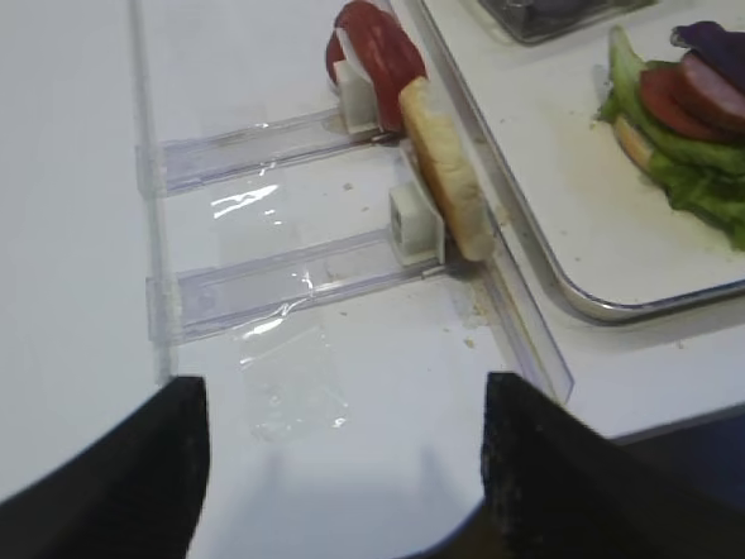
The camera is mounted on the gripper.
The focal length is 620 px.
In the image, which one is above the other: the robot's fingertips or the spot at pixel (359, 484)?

the robot's fingertips

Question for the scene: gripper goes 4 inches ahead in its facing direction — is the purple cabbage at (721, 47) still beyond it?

yes

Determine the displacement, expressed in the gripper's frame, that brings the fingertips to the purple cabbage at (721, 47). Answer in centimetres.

right 18.9 centimetres / up 6.2 centimetres / forward 22.4 centimetres

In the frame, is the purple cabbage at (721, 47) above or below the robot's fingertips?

above

